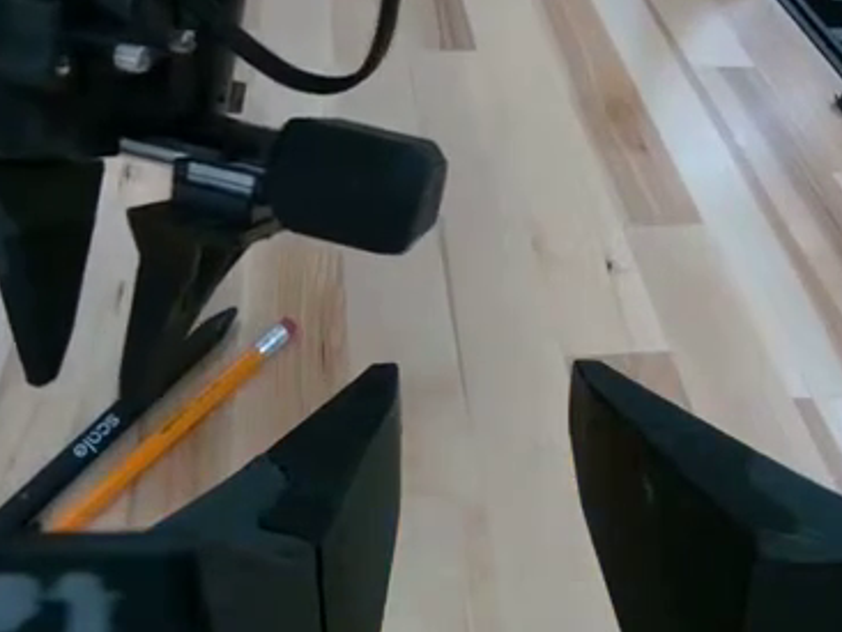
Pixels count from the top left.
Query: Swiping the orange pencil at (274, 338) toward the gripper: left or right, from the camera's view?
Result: right
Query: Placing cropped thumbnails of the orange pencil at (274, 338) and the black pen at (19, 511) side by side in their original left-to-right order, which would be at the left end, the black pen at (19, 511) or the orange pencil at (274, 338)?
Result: the black pen
